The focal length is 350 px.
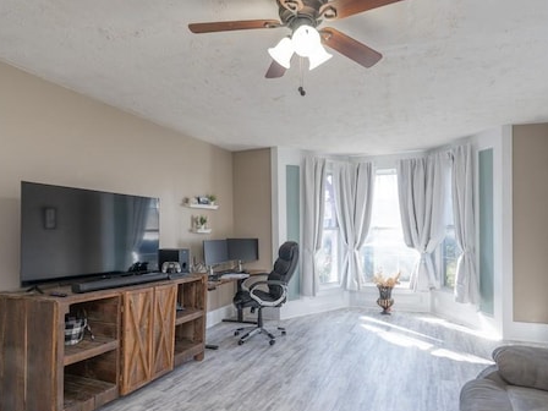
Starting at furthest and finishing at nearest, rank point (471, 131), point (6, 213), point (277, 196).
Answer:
point (277, 196) → point (471, 131) → point (6, 213)

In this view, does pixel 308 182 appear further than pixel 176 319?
Yes

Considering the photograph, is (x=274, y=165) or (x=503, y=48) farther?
(x=274, y=165)

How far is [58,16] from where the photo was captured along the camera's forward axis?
206cm

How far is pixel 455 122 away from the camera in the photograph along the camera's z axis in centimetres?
404

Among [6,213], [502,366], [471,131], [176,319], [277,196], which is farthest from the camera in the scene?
[277,196]

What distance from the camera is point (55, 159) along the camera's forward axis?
9.59ft

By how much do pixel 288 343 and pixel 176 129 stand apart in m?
2.88

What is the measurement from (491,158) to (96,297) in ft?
15.0

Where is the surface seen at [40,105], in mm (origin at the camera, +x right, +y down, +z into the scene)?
(-1836, -779, 2840)

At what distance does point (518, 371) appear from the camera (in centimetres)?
208

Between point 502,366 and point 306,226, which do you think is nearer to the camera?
point 502,366

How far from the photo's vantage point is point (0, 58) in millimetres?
2560

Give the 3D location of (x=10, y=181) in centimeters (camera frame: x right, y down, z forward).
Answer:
(-192, -17, 261)

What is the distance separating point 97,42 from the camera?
2.33 meters

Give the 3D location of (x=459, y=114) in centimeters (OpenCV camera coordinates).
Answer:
(197, -96, 373)

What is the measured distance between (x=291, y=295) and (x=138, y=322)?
2897mm

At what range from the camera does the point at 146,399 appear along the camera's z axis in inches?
108

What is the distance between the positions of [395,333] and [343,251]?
1.72 meters

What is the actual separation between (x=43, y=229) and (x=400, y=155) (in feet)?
16.1

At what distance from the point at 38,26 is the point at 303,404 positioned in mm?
3094

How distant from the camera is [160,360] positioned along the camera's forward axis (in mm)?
2987

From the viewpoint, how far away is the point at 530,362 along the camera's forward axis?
2080mm
